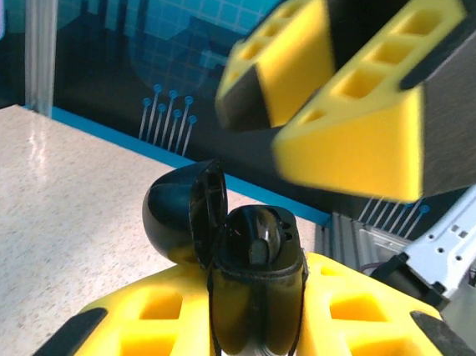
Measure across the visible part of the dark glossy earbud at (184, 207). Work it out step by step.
Physical size ≈ 2.4 cm
Edge pixels: (176, 262), (191, 165)
Size in pixels = √((191 − 176)² + (262 − 165)²) = 98 px
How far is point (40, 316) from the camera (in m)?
0.352
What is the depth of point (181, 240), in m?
0.068
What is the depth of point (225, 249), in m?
0.071
